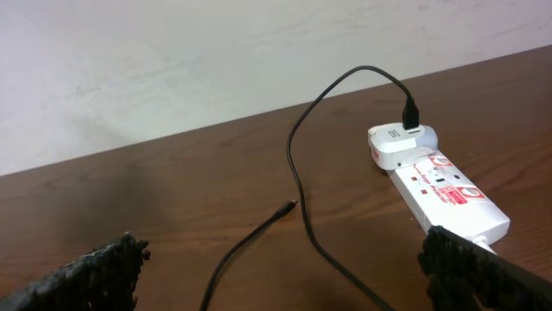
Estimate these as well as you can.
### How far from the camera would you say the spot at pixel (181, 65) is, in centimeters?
56.6 centimetres

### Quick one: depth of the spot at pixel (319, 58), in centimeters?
56.7 centimetres

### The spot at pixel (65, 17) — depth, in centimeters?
51.5 centimetres

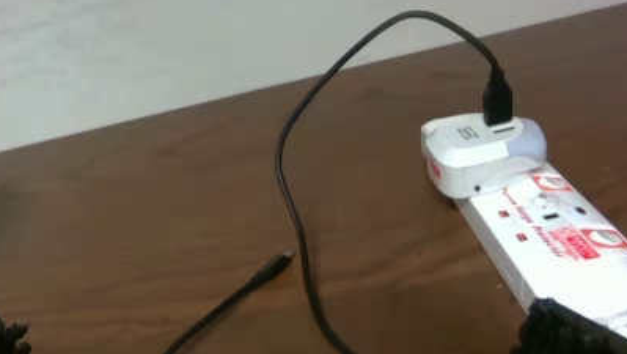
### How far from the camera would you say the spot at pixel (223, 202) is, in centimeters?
43.0 centimetres

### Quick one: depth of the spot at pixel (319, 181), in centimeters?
43.3 centimetres

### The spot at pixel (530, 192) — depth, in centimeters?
33.4 centimetres

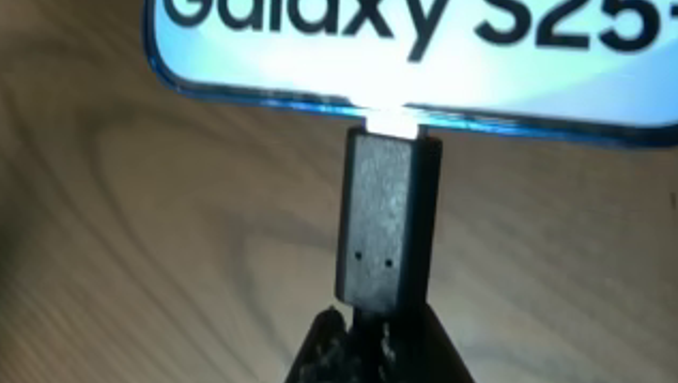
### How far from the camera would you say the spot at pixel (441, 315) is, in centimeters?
28.2 centimetres

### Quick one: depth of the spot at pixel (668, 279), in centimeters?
24.6 centimetres

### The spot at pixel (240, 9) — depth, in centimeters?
8.8 centimetres

